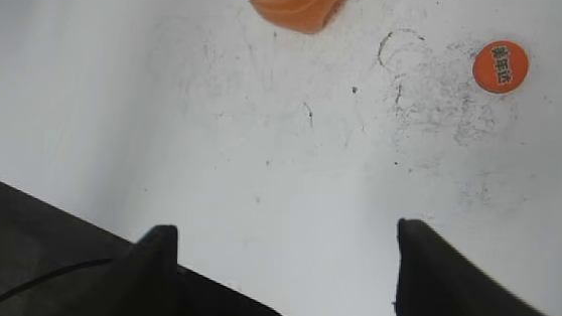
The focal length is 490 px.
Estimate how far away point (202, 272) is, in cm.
35.8
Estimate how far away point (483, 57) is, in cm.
29.1
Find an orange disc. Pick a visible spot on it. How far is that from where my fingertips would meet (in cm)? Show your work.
Where the fingertips would meet: at (287, 263), depth ≈ 12.1 cm
Orange disc: at (501, 66), depth ≈ 28.6 cm
Ahead = object depth − fingertip depth = 28.6 − 12.1 = 16.5 cm
Right of the fingertips ≈ 12.1 cm
Down from the fingertips ≈ -7.9 cm
Total distance = √(ahead² + right² + down²) = √(16.5² + 12.1² + (-7.9)²) = 21.9 cm
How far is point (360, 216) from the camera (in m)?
0.323
